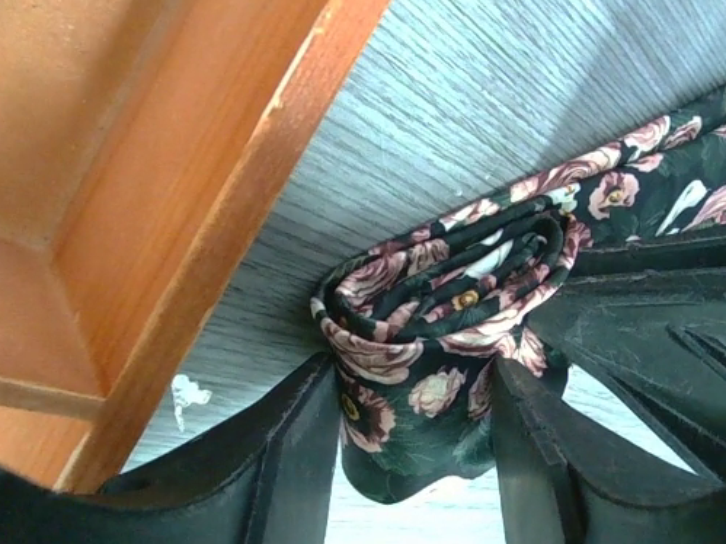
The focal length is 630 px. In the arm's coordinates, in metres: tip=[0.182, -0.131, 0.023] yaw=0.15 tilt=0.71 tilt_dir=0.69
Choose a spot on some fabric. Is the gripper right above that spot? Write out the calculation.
Fabric: at (421, 309)
Where the gripper would land: (412, 369)
Offset right in the image ~ 0.002 m
Offset up in the image ~ 0.016 m
Image right, in the arm's axes = (cos(yaw), sin(yaw)) = (cos(0.15), sin(0.15)) = (0.989, 0.149)
Image up, in the arm's axes = (-sin(yaw), cos(yaw)) = (-0.149, 0.989)
Move = offset right * image right + offset up * image up = 0.002 * (0.989, 0.149) + 0.016 * (-0.149, 0.989) = (0.000, 0.016) m
Goal = tip + move = (0.182, -0.131) + (0.000, 0.016) = (0.182, -0.115) m
Distance to move = sqrt(0.000**2 + 0.016**2) = 0.016 m
Lined up (within 0.02 m)? 0.016 < 0.02, so yes
